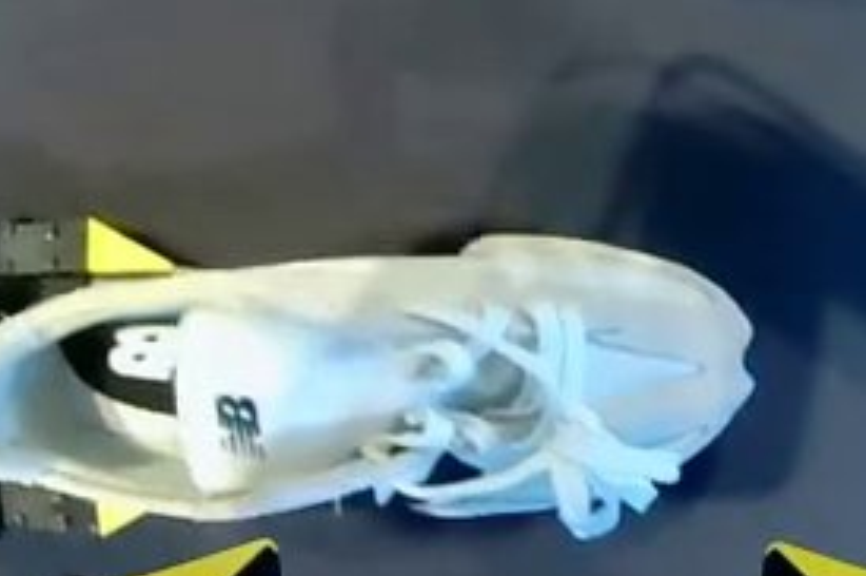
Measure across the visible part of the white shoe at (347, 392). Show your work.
Real span ~ 7.0 cm
Endpoints: (343, 494), (353, 260)
Span in the image = sqrt((353 - 343)**2 + (494 - 260)**2) = 234 px
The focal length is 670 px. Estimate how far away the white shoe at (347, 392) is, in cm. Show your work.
Distance from the camera = focal length * real span / span in the image = 670 * 7.0 / 234 = 20.0 cm
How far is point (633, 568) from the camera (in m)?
0.298
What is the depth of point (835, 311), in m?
0.314
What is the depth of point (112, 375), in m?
0.221
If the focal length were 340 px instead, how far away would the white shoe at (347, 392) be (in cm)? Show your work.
Distance from the camera = focal length * real span / span in the image = 340 * 7.0 / 234 = 10.2 cm
